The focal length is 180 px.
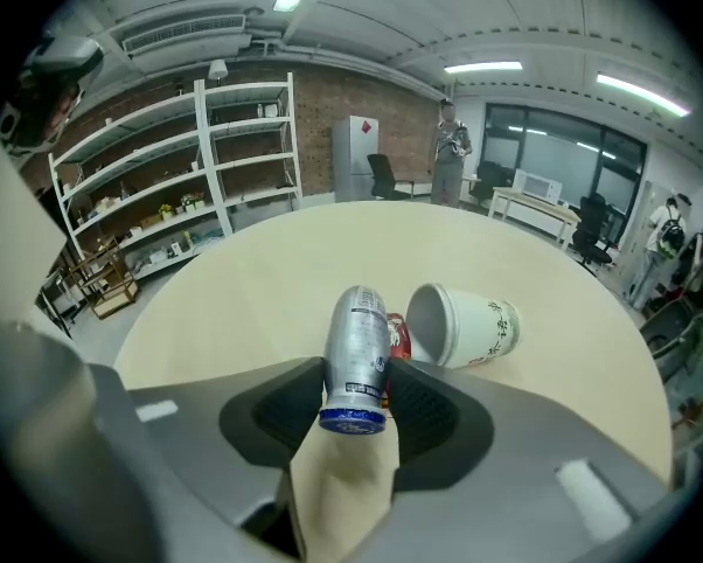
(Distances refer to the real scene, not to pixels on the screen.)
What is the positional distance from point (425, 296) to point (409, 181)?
2502mm

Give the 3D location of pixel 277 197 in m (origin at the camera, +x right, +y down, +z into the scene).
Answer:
(-1.175, -1.301, 2.514)

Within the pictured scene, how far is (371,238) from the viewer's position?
0.364 metres

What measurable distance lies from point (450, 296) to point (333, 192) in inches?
128.63

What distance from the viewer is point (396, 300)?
0.711 feet

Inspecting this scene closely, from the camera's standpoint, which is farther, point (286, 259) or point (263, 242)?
point (263, 242)

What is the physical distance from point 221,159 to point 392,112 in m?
3.163

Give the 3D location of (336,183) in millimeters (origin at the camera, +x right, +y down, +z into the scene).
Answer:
(-257, -1648, 2752)

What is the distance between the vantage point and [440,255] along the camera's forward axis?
304 millimetres

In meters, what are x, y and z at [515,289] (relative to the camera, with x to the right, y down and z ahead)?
(0.258, 0.015, 0.217)

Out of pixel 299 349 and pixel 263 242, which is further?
pixel 263 242

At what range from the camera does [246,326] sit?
0.617 ft

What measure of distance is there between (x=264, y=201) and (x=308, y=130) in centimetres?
130.6

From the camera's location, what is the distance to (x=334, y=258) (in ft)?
0.994

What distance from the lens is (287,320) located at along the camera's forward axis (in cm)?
19.7

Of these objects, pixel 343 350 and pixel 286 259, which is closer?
pixel 343 350

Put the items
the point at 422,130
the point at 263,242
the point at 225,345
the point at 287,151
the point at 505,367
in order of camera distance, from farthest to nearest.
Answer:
the point at 422,130
the point at 287,151
the point at 263,242
the point at 225,345
the point at 505,367

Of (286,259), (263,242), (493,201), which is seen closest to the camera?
(286,259)

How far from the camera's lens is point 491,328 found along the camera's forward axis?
108mm

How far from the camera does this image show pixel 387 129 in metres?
2.732

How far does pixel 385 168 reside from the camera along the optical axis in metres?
1.915

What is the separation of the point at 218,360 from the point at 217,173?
2764mm

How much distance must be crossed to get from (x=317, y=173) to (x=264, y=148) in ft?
2.999
